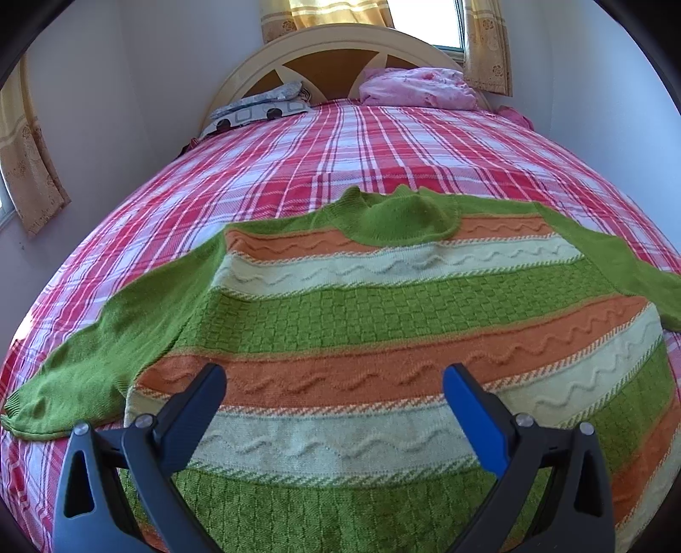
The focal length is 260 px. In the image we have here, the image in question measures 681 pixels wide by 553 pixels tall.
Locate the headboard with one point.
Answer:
(336, 47)

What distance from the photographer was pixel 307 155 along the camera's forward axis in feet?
1.476

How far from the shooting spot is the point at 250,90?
1.209 metres

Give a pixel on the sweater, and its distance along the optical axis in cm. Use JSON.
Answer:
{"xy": [383, 306], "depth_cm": 16.5}

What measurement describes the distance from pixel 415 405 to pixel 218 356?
12.2 centimetres

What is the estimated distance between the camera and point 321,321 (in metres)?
0.165

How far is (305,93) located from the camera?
1.205 metres

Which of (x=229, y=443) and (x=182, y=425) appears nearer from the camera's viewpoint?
(x=182, y=425)

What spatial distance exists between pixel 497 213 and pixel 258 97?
1.356 m

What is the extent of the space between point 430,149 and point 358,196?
26.7cm

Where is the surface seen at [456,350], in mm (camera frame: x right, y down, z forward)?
(71, 34, 133)

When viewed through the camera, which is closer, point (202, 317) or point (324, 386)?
point (324, 386)

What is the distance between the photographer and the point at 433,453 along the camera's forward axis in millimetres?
96

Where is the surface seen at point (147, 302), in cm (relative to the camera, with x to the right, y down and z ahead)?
(-17.6, 1.1, 20.2)

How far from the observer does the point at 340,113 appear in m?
0.836

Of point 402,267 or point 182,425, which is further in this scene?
point 402,267

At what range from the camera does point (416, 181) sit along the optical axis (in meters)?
0.298

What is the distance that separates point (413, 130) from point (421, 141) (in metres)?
0.103

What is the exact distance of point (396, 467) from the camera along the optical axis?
0.096 m
